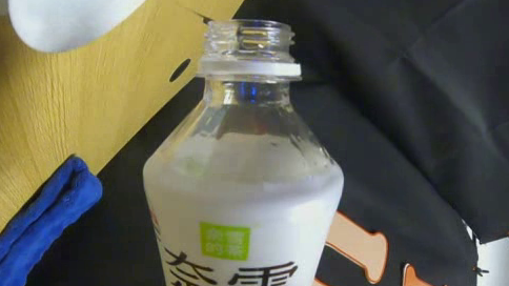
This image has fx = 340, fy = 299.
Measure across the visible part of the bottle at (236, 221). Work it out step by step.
True size ~ 4.7 cm
Edge pixels: (147, 197), (323, 246)
Size in the image = sqrt((323 - 147)**2 + (246 - 197)**2) = 183 px
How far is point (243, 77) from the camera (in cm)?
8.1
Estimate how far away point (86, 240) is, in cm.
50.2
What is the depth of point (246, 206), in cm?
7.0
